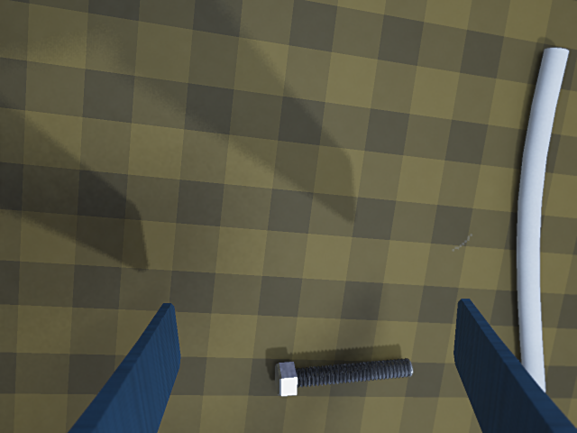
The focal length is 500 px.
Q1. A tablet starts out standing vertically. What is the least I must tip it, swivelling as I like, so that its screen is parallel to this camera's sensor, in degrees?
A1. About 75 degrees

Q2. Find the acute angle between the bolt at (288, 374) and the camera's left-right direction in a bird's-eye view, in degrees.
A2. About 0 degrees

